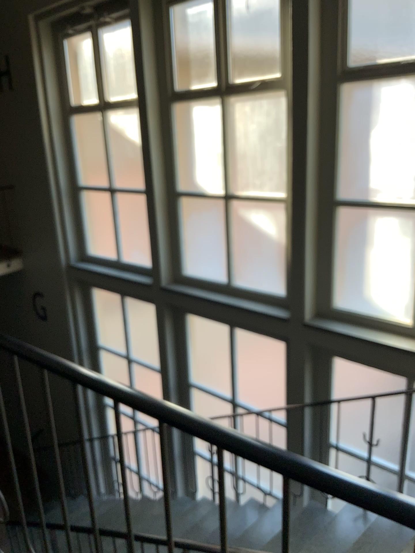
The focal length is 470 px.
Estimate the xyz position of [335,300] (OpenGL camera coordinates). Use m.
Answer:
(1.01, -0.20, -3.76)

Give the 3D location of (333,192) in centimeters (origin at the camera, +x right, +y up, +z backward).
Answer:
(92, 61, -348)

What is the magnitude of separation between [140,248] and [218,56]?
202cm

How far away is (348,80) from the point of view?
315 cm

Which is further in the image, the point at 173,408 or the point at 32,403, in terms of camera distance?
the point at 32,403

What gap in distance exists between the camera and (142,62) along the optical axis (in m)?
4.25

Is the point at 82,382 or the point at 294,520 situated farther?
the point at 294,520

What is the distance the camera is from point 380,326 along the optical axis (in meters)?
3.43

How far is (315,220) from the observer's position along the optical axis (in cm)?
352

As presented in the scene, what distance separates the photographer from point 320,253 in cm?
359

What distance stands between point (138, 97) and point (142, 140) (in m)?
0.38

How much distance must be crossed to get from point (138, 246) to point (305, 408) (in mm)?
2334

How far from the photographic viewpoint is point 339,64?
3168 mm

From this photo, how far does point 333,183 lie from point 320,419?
6.23 feet

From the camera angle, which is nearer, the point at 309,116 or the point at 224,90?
the point at 309,116

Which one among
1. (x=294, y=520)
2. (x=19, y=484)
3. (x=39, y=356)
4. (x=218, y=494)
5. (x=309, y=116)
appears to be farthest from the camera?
(x=294, y=520)

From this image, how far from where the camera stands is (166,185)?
4508mm

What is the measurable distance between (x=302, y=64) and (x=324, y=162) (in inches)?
26.6

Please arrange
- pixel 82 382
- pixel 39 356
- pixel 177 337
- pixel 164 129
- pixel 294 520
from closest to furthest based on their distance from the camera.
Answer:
pixel 82 382 < pixel 39 356 < pixel 294 520 < pixel 164 129 < pixel 177 337

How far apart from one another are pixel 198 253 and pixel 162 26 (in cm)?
208

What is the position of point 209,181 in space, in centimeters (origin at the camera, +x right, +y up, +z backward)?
(1, 87, -436)

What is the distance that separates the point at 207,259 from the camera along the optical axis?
4.56 metres

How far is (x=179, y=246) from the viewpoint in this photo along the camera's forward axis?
4.73 metres
